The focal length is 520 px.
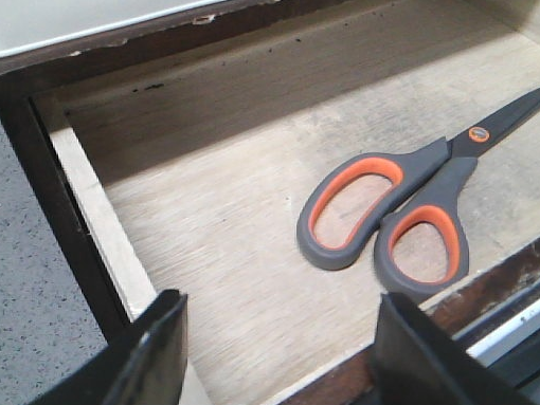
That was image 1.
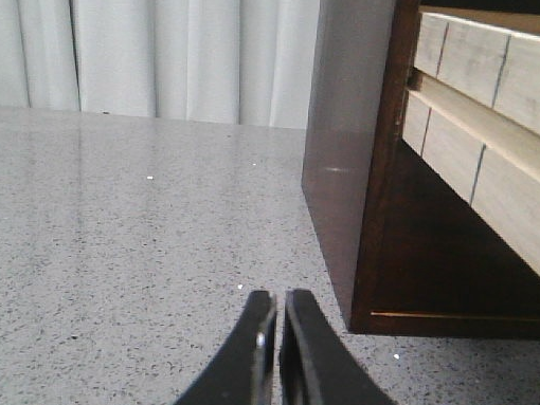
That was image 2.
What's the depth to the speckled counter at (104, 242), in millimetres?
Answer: About 385 mm.
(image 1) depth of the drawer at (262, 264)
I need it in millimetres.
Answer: Estimated at 240 mm.
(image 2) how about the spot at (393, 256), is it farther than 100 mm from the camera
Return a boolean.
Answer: True
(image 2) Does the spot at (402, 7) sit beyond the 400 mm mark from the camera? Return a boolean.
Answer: False
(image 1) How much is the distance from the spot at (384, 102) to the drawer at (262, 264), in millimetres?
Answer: Looks like 137 mm.
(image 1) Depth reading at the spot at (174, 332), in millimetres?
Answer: Depth: 102 mm.
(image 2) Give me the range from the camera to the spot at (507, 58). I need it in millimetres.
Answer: The spot at (507, 58) sits about 163 mm away.
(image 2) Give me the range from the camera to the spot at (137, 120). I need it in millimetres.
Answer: Depth: 736 mm.
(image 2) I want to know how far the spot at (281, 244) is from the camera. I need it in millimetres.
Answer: That's 402 mm.
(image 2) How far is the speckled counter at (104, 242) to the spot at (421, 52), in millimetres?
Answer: Roughly 259 mm.
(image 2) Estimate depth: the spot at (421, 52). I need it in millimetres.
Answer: Estimated at 239 mm.
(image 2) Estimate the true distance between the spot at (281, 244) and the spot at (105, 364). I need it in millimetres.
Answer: Approximately 172 mm.
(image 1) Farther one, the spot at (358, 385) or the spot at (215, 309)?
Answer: The more distant is the spot at (215, 309).
